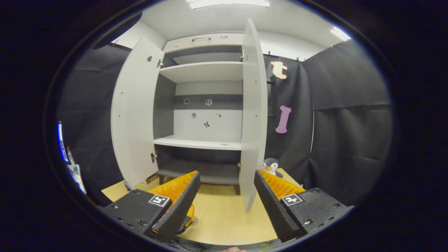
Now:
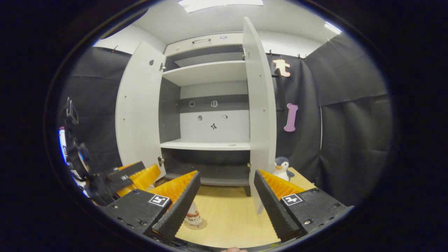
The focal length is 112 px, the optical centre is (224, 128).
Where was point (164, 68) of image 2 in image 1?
[162, 65]
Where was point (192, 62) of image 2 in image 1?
[190, 59]
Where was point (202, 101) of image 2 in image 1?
[196, 99]
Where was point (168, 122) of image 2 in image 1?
[162, 118]
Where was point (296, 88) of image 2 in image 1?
[291, 91]
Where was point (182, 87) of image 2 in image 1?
[178, 84]
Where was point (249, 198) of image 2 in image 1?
[239, 197]
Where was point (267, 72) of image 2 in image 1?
[264, 78]
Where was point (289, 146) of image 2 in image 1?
[278, 148]
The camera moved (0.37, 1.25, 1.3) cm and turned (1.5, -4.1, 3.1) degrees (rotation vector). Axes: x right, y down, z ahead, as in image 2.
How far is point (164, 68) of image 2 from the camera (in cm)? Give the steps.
Same point in image 1: (162, 65)
Lens distortion: too large to triangulate
Depth ≈ 49.8 cm
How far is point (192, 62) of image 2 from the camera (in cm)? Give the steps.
Same point in image 1: (190, 59)
Lens distortion: too large to triangulate
Depth ≈ 63.8 cm
